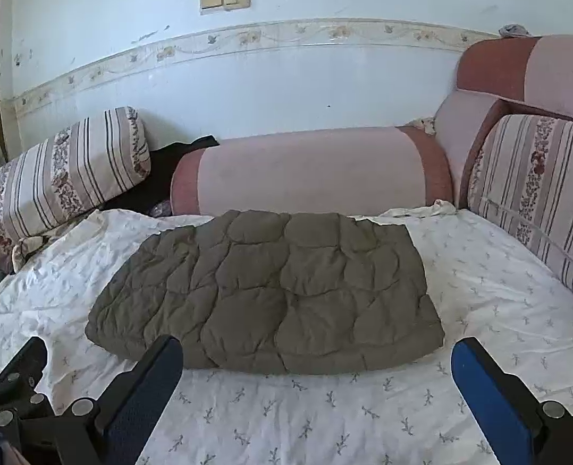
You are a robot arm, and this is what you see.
Query: From the camera's viewpoint, is the spot at pixel x=229, y=111 closer in than the spot at pixel x=235, y=297?
Result: No.
Query: How distant is the spot at pixel x=431, y=143 from the spot at pixel x=100, y=66?
Result: About 122.1 cm.
Query: From where this photo was taken, how far away is the spot at pixel x=78, y=342?
Result: About 49.1 cm.
Query: How far from the spot at pixel x=137, y=180 is the spot at pixel x=235, y=297?
Result: About 65.2 cm.
Query: Where along the depth axis is the spot at pixel x=431, y=143, counting from the camera?
Result: About 92.3 cm.
Query: In this image, which is closer: the spot at pixel x=115, y=245 or the spot at pixel x=100, y=66?
Result: The spot at pixel x=115, y=245.
Query: What's the camera depth reading for the spot at pixel x=137, y=180?
Result: About 91.9 cm.
